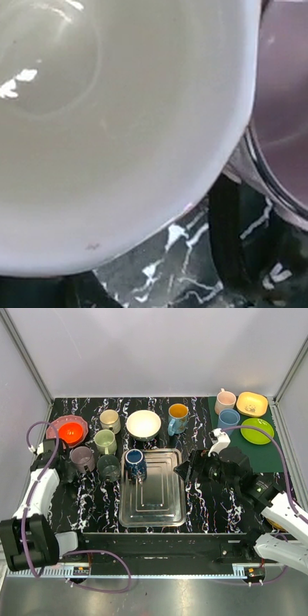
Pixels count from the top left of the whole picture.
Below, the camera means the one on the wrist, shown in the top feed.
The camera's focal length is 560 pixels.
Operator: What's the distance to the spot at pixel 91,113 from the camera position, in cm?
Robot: ~11.5 cm
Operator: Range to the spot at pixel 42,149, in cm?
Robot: ~11.1 cm
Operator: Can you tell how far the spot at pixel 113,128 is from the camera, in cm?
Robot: ~11.3 cm
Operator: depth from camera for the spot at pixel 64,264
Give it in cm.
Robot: ~10.2 cm
